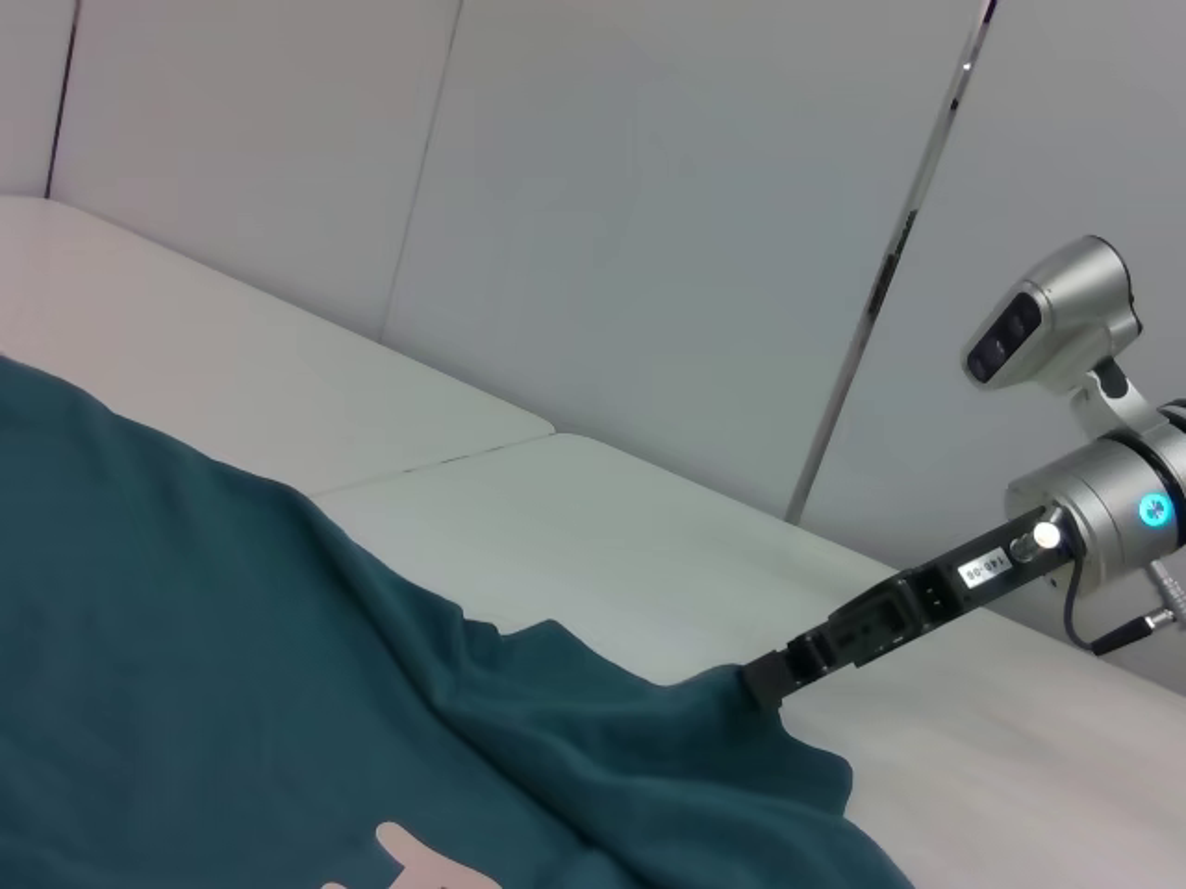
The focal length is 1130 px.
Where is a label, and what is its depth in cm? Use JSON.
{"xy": [994, 563], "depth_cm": 44.4}
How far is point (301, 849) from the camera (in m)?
0.346
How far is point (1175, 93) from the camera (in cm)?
68.8
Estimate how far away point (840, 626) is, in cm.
45.0
